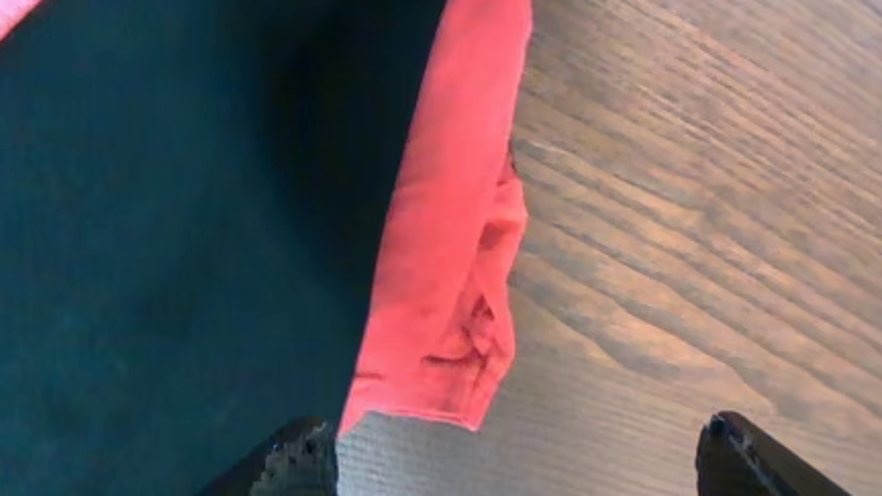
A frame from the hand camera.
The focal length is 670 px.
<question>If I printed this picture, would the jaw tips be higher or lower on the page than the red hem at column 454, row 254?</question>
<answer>lower</answer>
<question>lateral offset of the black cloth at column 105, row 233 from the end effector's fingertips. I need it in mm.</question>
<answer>left 111 mm</answer>
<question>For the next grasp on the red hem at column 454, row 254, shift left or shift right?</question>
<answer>left</answer>
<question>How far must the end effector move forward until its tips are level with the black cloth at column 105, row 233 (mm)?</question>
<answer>85 mm</answer>
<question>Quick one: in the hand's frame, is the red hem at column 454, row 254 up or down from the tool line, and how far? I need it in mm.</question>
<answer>down 37 mm</answer>
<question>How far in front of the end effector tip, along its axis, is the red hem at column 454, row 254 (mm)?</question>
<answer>122 mm</answer>
